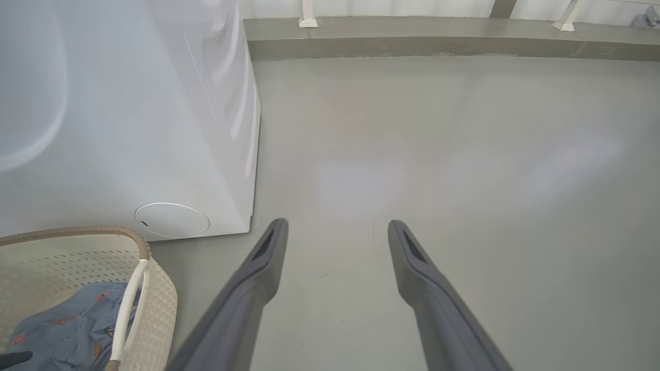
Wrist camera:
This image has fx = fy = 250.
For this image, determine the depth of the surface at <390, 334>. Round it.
Around 15 inches.
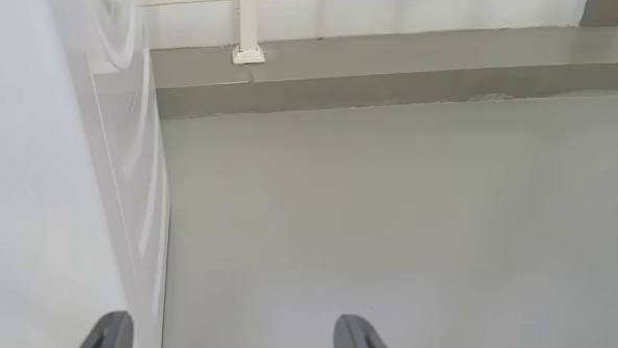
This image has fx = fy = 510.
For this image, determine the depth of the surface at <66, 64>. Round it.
Around 11 inches.
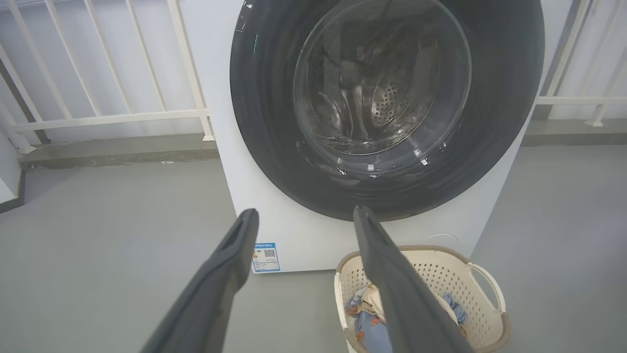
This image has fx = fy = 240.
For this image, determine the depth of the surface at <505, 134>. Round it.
Around 15 inches.
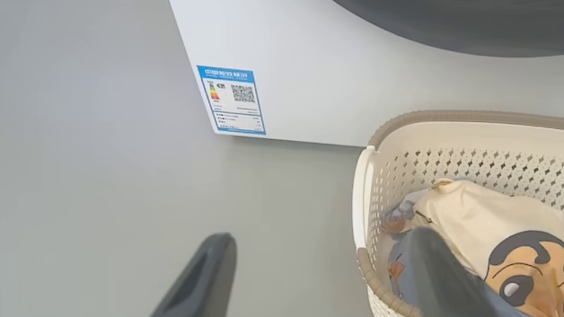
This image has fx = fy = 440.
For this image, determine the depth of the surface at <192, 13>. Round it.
Around 18 inches.
